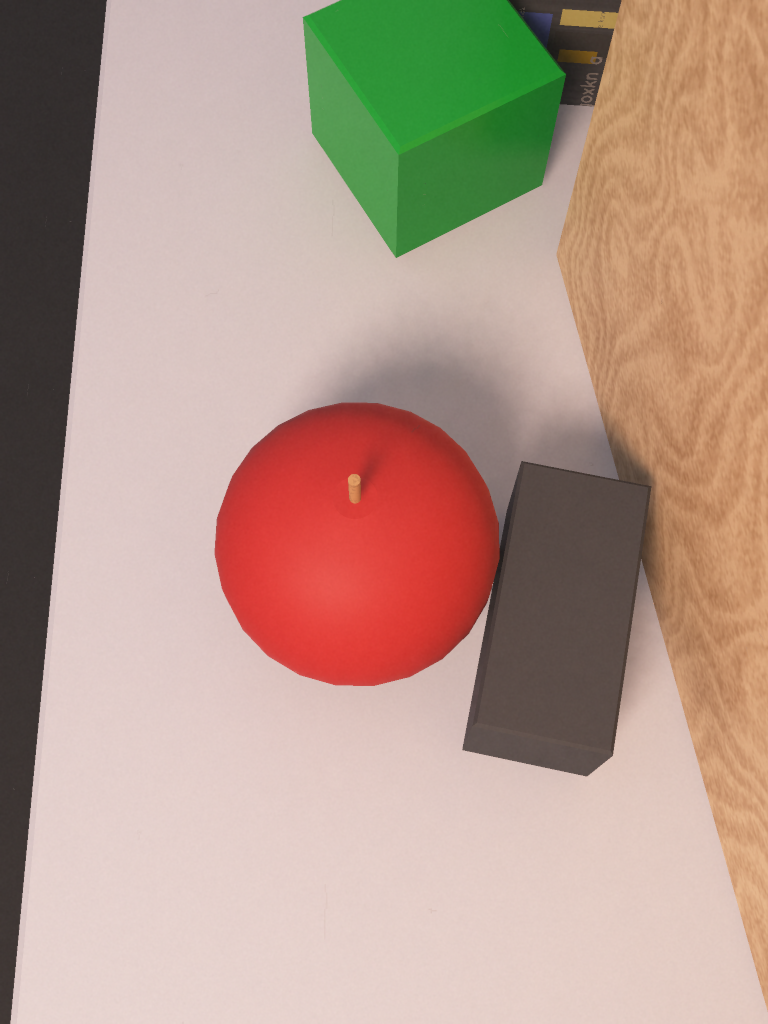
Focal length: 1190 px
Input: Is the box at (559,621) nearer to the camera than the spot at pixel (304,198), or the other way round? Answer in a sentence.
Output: In the comparison between the spot at pixel (304,198) and the box at (559,621), the closer to the camera is the box at (559,621).
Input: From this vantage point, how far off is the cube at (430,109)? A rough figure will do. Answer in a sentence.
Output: The cube at (430,109) lies at roughly 293 mm from the camera.
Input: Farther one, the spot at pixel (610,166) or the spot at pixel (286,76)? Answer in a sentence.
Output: Looking at the spot at pixel (610,166) and the spot at pixel (286,76), the one further back is the spot at pixel (286,76).
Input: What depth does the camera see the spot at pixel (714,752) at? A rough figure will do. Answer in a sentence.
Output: Measured from the camera, the spot at pixel (714,752) is 272 mm away.
